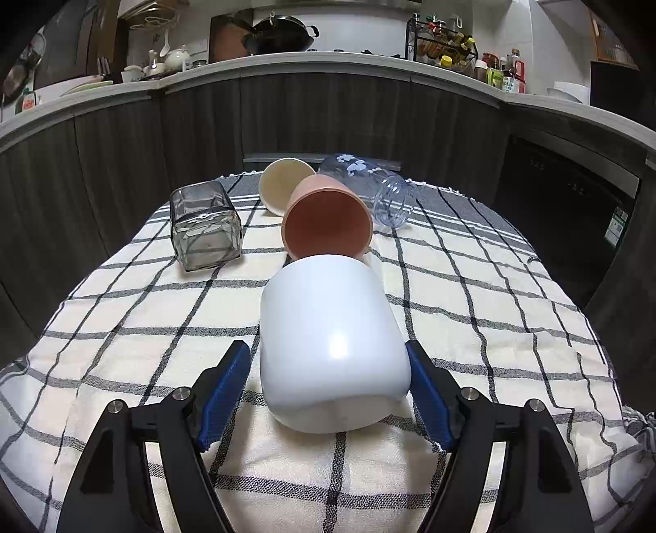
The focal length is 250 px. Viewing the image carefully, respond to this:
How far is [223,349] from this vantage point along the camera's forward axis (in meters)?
0.15

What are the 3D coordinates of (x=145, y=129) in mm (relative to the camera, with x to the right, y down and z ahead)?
(-693, -574, 664)

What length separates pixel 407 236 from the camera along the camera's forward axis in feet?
0.92

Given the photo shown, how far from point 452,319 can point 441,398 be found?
4.93 inches

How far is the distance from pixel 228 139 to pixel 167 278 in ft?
2.72

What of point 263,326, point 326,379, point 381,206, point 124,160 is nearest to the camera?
point 326,379

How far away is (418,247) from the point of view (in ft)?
0.86

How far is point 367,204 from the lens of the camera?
0.27 metres

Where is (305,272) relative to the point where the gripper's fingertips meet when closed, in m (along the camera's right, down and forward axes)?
(-0.008, -0.037, -0.019)

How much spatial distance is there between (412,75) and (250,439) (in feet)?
3.16

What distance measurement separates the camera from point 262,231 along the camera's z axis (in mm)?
274

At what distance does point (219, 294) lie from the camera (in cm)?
19.0

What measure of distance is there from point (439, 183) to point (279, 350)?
95.9cm

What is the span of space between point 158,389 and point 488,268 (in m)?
0.32

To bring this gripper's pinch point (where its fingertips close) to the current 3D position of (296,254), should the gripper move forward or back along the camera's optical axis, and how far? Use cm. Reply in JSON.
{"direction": "forward", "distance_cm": 7.9}

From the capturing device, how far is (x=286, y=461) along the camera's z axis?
0.10m

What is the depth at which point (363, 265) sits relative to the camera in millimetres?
121

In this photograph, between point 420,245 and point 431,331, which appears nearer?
point 431,331

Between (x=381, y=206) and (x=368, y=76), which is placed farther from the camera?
(x=368, y=76)

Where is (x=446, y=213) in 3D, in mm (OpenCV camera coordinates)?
(185, -99, 345)

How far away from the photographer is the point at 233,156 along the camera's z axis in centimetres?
84.6

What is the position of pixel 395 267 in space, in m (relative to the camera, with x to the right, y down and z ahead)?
(0.067, -0.010, 0.232)

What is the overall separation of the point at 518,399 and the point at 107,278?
37.8 cm

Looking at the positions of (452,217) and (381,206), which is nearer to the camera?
(381,206)

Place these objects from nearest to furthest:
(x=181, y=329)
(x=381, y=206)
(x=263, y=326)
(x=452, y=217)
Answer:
(x=263, y=326) < (x=181, y=329) < (x=381, y=206) < (x=452, y=217)

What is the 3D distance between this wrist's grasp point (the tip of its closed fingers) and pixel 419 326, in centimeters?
8.1

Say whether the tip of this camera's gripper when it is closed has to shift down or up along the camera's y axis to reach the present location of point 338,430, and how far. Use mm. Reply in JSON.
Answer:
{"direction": "down", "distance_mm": 34}
